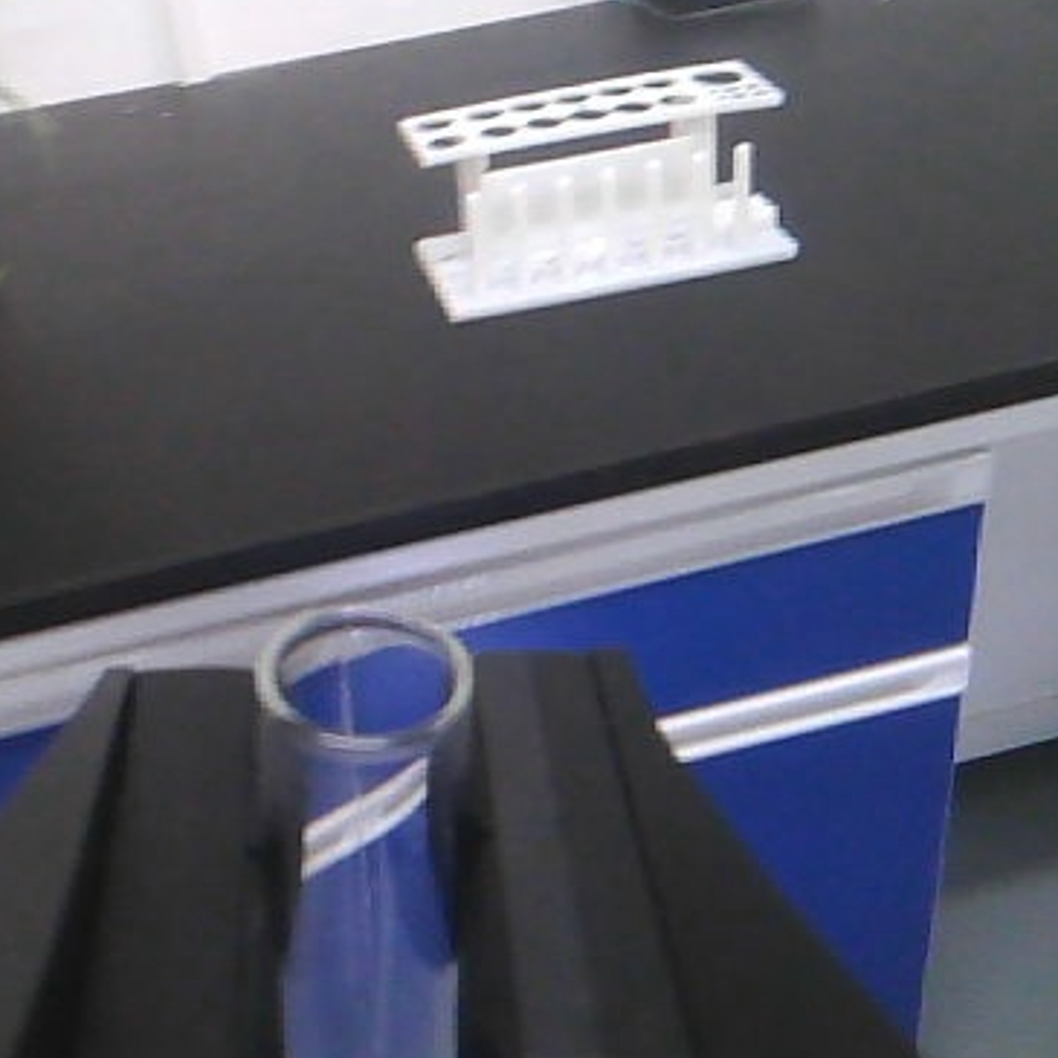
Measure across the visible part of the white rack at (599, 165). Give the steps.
True size ≈ 12.8 cm
Endpoints: (584, 86), (622, 288)
Size in the image = sqrt((622 - 584)^2 + (288 - 86)^2) = 206 px
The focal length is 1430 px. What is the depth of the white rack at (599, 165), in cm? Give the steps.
Depth = focal length * true size / size in the image = 1430 * 12.8 / 206 = 88.9 cm
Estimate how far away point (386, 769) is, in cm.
10.1
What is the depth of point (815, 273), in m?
0.844
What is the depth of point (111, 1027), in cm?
8.1
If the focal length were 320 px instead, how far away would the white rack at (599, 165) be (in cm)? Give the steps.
Depth = focal length * true size / size in the image = 320 * 12.8 / 206 = 19.9 cm
